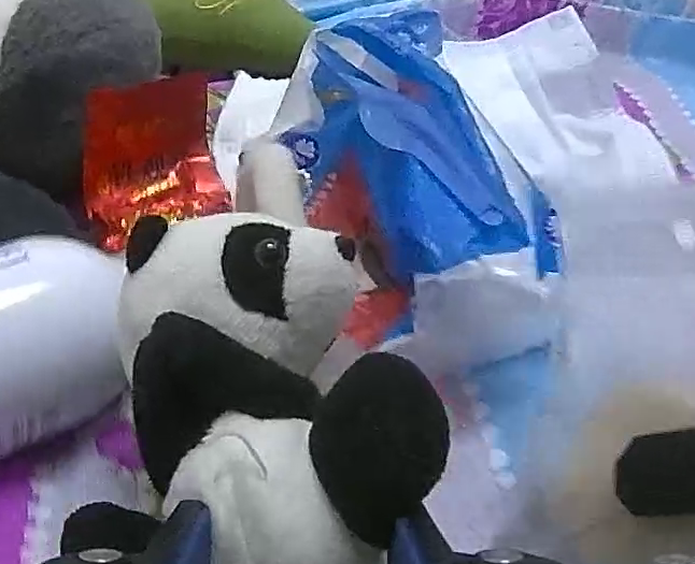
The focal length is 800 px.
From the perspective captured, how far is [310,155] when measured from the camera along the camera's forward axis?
0.31 meters

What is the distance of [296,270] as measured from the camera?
184mm

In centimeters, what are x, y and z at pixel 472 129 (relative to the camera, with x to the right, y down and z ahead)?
(4.0, -4.9, 25.6)

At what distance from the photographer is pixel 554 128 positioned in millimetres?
353

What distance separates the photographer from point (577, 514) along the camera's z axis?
0.592 ft

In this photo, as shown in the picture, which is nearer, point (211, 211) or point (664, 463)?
point (664, 463)

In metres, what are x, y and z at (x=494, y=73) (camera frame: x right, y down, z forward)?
(0.071, -0.101, 0.376)

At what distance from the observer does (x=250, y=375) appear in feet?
0.54

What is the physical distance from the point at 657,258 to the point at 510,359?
9.5cm

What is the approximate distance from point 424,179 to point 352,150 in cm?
4.2

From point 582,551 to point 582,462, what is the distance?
2.1cm

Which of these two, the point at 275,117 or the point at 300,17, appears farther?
the point at 300,17

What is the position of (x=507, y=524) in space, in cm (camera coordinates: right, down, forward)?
(4.4, 6.5, 20.8)

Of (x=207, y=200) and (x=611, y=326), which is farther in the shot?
(x=207, y=200)

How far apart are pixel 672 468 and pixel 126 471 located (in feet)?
0.50

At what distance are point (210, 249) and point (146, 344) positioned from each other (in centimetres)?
3.0

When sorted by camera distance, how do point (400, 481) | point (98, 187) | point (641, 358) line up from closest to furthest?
point (400, 481) → point (641, 358) → point (98, 187)

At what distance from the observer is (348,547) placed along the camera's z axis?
5.63 inches

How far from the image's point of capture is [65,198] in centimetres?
28.9

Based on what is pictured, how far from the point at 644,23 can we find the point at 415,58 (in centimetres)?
35.2

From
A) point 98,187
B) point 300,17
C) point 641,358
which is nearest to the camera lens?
point 641,358

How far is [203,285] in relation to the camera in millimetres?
182

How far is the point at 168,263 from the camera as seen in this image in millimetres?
186
